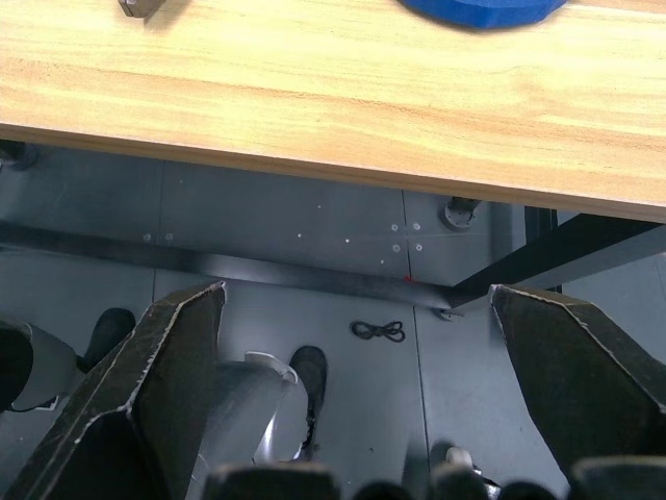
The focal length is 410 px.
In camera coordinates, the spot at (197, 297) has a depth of 8.5cm.
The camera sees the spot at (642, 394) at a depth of 6.0cm.
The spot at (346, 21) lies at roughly 21.9cm from the camera.
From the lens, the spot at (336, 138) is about 20.3cm away.
